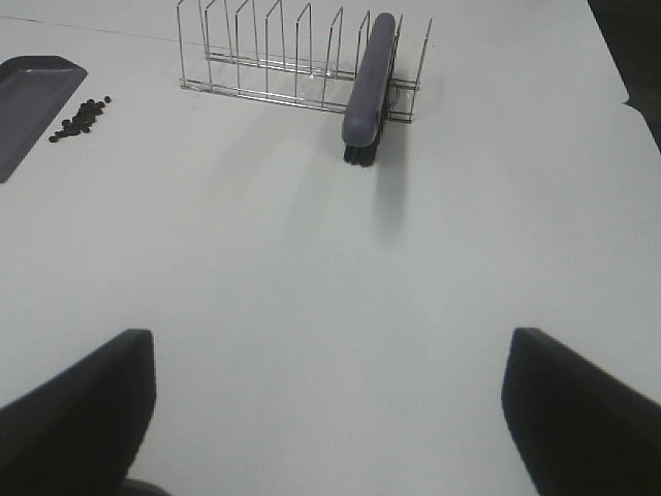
Of the brush at (370, 82) and the spot at pixel (512, 411), the more distant from the viewpoint is the brush at (370, 82).
The spot at pixel (508, 260) sits 49 centimeters from the camera.
The z-distance from the camera to the spot at pixel (467, 189) is 56 centimeters.
The spot at pixel (137, 290) sits 43 centimeters from the camera.
The actual distance between the brush at (370, 82) and the spot at pixel (508, 260) is close to 21 centimeters.
The distance of the spot at pixel (467, 189) from the spot at pixel (347, 44) is about 34 centimeters.
